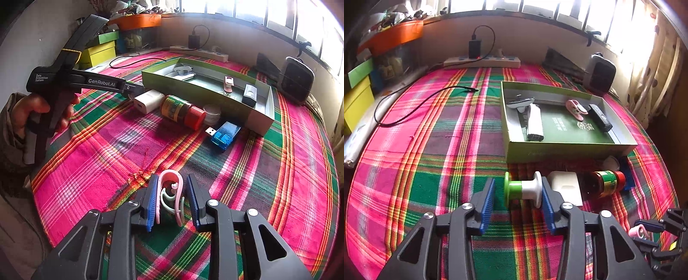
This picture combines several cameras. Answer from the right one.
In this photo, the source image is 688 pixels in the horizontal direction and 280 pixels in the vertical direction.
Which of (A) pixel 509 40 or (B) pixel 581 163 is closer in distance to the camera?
(B) pixel 581 163

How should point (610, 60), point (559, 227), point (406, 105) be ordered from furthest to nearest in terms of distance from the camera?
point (610, 60), point (406, 105), point (559, 227)

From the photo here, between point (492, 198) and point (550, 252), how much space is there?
0.256 ft

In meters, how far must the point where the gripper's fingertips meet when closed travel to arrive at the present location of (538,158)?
0.04

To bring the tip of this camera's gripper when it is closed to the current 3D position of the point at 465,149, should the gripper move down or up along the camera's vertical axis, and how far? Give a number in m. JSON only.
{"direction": "up", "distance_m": 0.031}

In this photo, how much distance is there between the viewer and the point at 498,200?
0.403ft

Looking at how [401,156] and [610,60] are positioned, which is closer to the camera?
[401,156]

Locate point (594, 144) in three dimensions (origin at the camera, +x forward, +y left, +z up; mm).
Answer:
(141, -96, 2)

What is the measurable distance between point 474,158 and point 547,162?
8.6 cm

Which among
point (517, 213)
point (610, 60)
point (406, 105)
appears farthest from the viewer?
point (610, 60)

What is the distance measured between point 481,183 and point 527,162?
5.6cm

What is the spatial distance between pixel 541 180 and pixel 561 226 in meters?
0.05

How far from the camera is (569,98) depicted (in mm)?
250

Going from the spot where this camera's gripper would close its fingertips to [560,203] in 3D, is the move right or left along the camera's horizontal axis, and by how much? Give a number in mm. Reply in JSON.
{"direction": "right", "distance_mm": 31}

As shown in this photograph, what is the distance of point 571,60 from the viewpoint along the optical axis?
0.46 meters

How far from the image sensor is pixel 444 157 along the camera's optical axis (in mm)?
144

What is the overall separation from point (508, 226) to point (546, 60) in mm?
576

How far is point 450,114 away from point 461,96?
0.184 feet

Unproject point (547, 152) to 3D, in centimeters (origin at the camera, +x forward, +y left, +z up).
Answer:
(13.9, -3.4, -0.6)

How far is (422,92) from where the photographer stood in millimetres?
231

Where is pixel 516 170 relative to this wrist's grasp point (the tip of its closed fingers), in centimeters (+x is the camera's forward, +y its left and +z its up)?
(1.6, 0.0, 0.8)

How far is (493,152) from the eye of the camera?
0.520ft

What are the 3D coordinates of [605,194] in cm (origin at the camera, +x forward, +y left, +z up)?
(11.6, -10.0, -5.3)

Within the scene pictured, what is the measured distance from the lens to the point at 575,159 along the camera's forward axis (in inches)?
6.34

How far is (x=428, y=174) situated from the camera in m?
0.12

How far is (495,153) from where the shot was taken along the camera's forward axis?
0.16m

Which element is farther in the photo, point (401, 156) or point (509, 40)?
point (509, 40)
